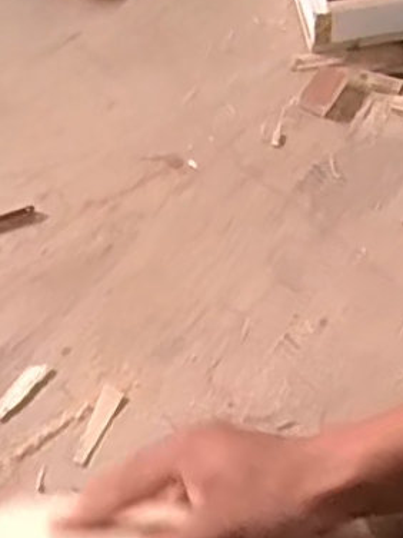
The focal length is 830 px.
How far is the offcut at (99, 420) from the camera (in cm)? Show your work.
Endpoints: (117, 387), (79, 466)
Real size ≈ 7.7 cm
Size in pixels = sqrt((117 - 79)^2 + (466 - 387)^2) = 88 px
Distance = focal length * real size / size in pixels = 830 * 7.7 / 88 = 72.6 cm
